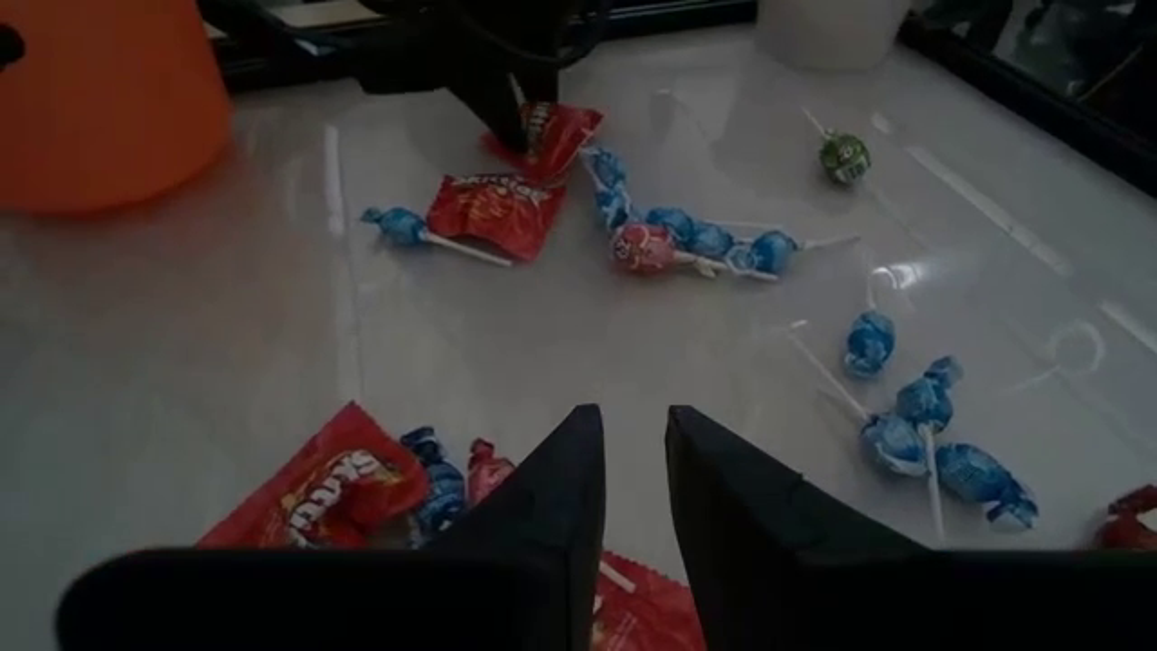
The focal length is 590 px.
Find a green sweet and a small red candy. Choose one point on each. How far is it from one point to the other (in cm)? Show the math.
Green sweet: at (845, 160), depth ≈ 35.8 cm
Small red candy: at (640, 243), depth ≈ 30.3 cm
Difference across the image ≈ 14.4 cm
Depth difference = 35.8 - 30.3 = 5.5 cm
Straight-line distance = √(difference across the image² + depth difference²) = √(14.4² + 5.5²) = 15.4 cm
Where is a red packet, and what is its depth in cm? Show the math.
Position in the image: (489, 207)
Edge pixels: (438, 192), (550, 226)
Apparent span = √((550 - 438)² + (226 - 192)²) = 117 px
Real span ≈ 6.9 cm
Depth = focal length × real span / apparent span = 590 × 6.9 / 117 = 34.8 cm
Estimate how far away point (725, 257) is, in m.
0.313
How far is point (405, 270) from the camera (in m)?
0.320
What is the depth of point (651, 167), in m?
0.385
